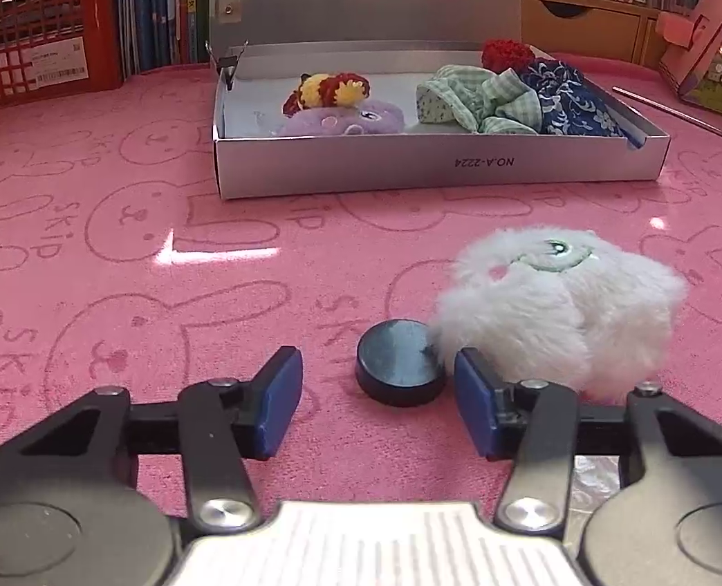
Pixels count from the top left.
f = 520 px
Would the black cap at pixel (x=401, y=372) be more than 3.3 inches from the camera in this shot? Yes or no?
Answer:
Yes.
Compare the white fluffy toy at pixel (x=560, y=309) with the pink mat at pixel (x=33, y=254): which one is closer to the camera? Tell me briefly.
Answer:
The white fluffy toy is closer to the camera.
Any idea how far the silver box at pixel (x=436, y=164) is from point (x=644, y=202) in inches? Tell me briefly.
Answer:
I get 5.7 inches.
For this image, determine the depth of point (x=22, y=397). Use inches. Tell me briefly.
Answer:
Around 6.5 inches.
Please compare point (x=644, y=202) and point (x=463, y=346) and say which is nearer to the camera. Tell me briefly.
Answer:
Point (x=463, y=346), it seems.
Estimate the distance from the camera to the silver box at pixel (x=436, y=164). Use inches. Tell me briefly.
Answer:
11.0 inches from the camera.
